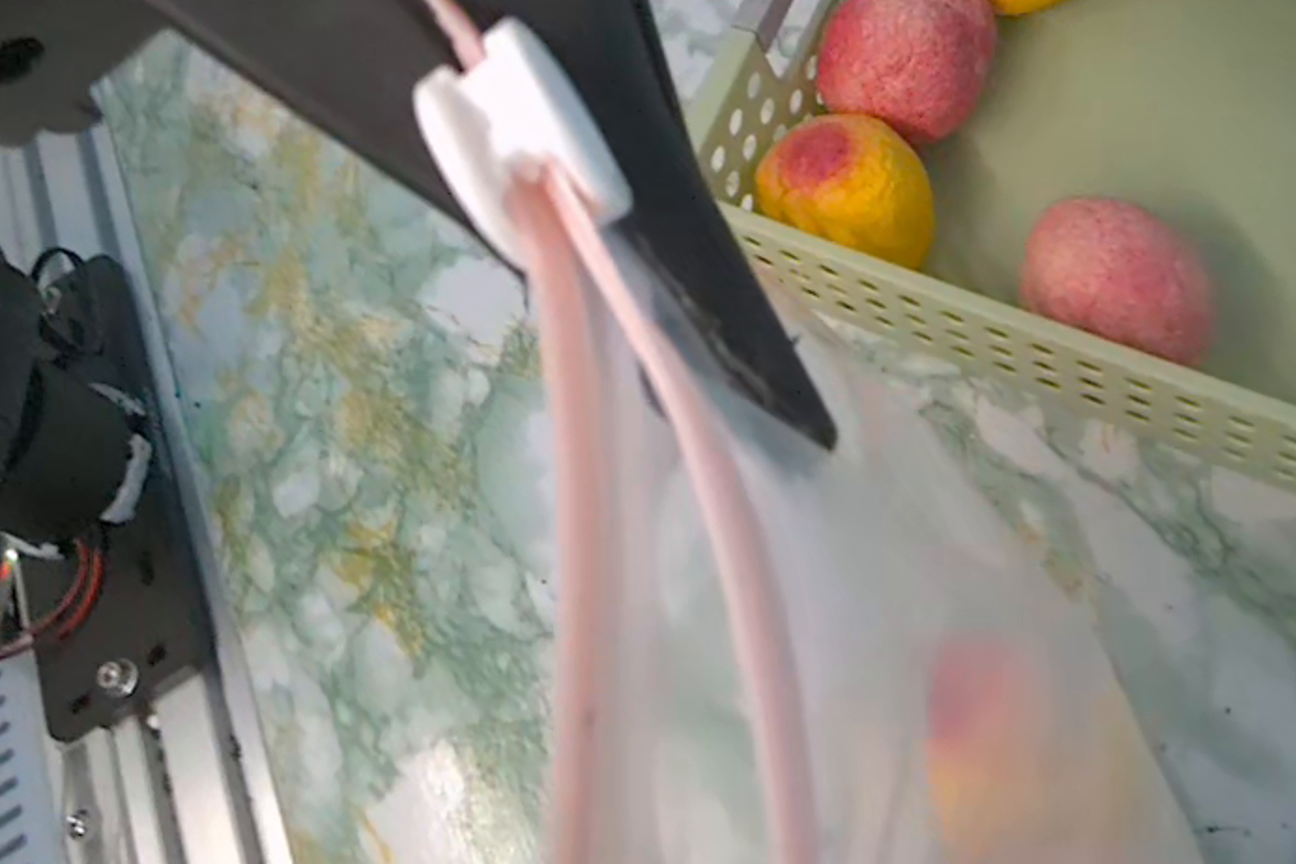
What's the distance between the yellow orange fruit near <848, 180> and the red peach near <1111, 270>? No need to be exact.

91 mm.

